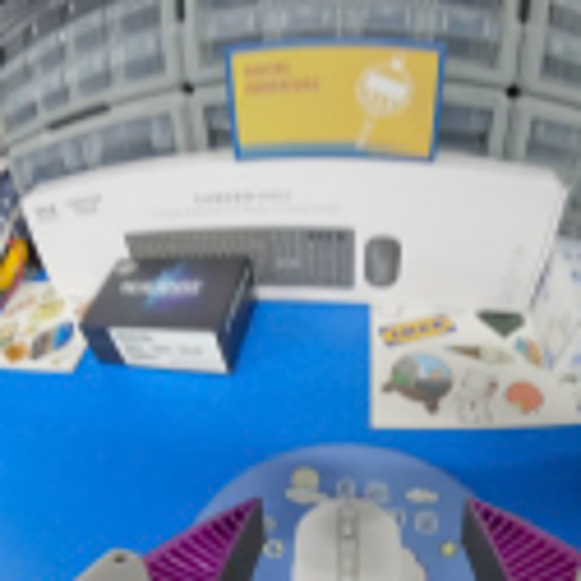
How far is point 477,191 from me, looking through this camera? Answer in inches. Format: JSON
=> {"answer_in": 11.1}
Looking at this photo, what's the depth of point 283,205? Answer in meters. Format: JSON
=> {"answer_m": 0.323}
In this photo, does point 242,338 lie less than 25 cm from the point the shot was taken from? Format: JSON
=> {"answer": false}
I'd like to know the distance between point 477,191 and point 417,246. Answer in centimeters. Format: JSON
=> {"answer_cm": 6.9}
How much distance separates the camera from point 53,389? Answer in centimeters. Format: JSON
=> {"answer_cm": 33.5}
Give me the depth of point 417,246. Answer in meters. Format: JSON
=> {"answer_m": 0.323}
